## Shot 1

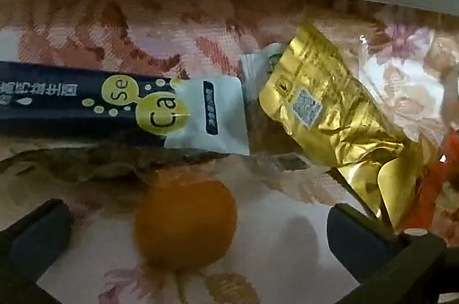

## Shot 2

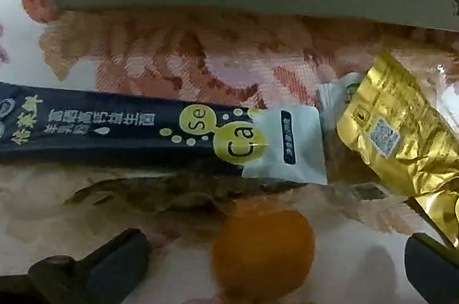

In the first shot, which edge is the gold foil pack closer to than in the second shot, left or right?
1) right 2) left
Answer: 2) left
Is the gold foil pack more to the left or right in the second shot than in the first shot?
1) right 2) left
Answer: 1) right
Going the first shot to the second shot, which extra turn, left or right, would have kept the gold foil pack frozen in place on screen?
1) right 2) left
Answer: 1) right
